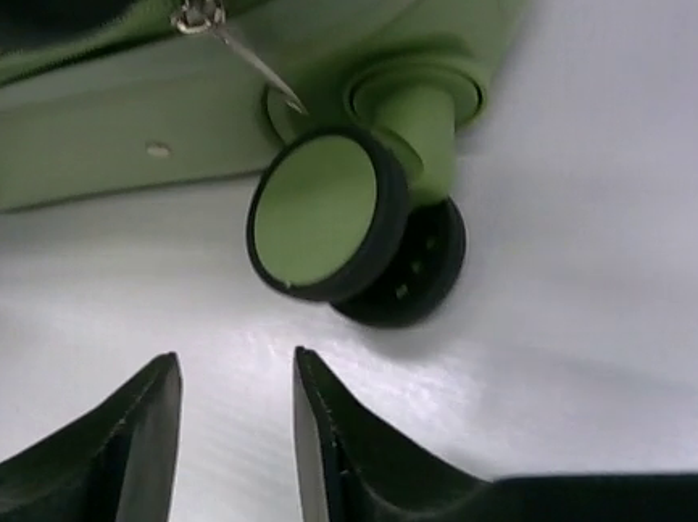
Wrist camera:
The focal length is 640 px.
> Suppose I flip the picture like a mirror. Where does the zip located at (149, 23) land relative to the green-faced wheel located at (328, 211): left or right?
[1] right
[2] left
1
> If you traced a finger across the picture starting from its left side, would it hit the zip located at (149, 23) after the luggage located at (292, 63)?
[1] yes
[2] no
2
